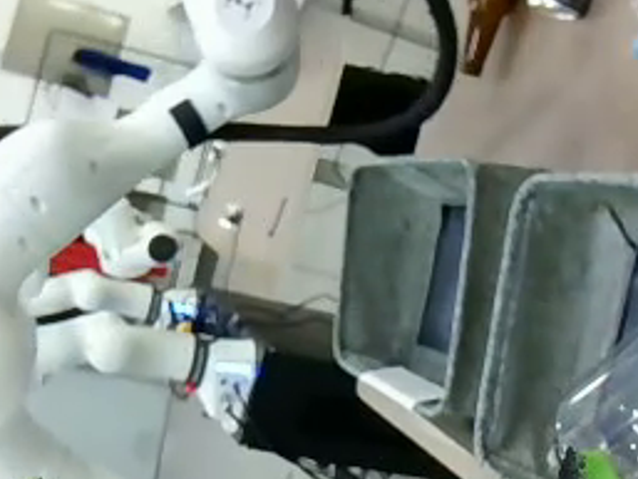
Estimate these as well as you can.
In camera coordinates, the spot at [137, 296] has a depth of 213.2 cm.
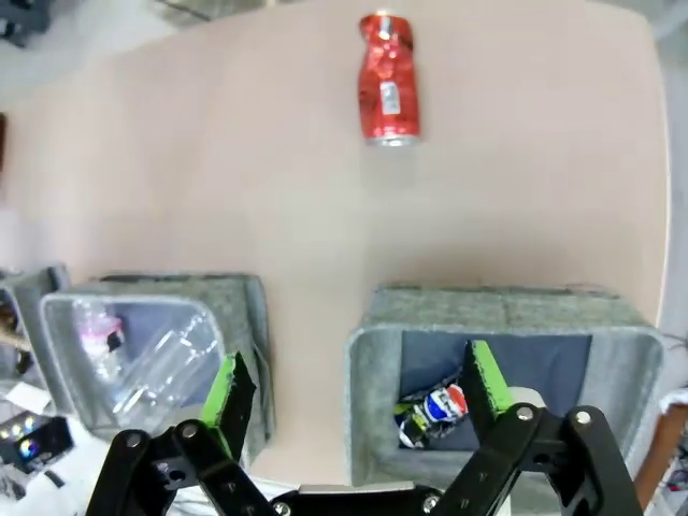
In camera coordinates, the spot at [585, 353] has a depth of 35.7 cm.
